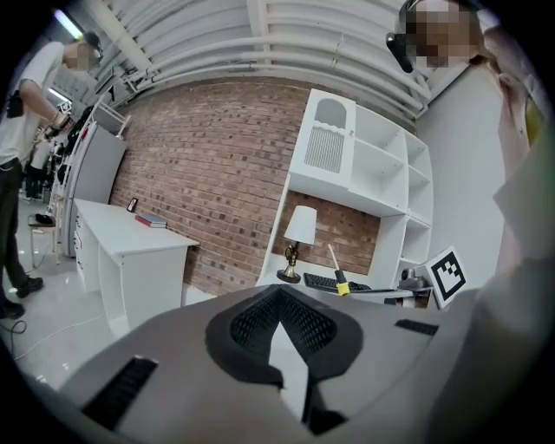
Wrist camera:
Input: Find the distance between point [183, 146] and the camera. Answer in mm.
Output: 945 millimetres, roughly.
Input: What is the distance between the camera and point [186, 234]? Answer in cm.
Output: I'd say 89.7 centimetres.
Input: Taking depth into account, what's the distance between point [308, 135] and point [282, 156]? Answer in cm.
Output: Around 35.2 centimetres.
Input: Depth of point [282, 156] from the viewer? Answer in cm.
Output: It's 91.3 centimetres away.
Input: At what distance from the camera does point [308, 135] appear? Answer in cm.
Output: It's about 58.6 centimetres away.
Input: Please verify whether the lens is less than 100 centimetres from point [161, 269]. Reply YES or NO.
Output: YES
